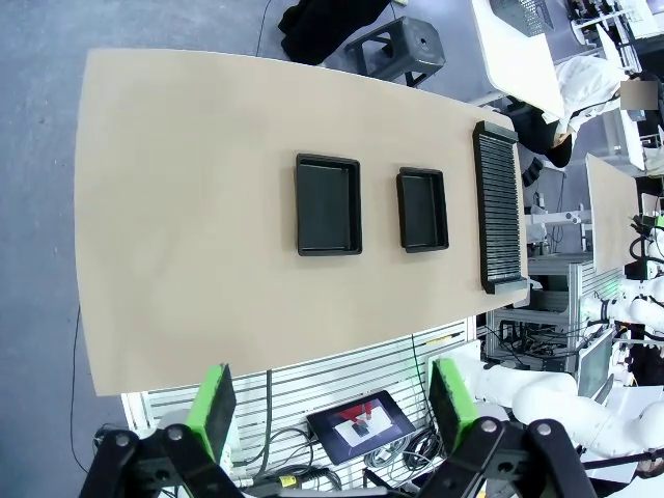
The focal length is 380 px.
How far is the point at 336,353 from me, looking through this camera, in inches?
29.1 in.
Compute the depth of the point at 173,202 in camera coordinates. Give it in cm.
57.8 cm.
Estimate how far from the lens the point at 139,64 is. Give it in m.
0.534 m.
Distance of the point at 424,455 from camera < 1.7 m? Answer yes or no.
Yes.
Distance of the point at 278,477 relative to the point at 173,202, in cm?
66.6 cm.
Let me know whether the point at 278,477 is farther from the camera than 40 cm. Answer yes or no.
Yes.
